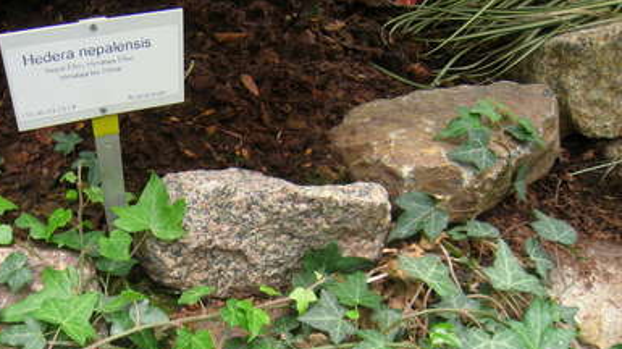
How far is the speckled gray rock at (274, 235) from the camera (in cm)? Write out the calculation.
Opposite edges: (166, 191), (392, 215)
True span: about 17.9 cm
Span in the image = sqrt((392 - 166)^2 + (215 - 191)^2) = 227 px
Focal length: about 740 px
Distance from the camera = focal length * true span / span in the image = 740 * 17.9 / 227 = 58.4 cm
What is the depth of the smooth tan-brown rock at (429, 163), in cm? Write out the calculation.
Opposite edges: (330, 147), (560, 124)
True span: about 20.9 cm
Span in the image = sqrt((560 - 330)^2 + (147 - 124)^2) = 231 px
Distance from the camera = focal length * true span / span in the image = 740 * 20.9 / 231 = 67.0 cm
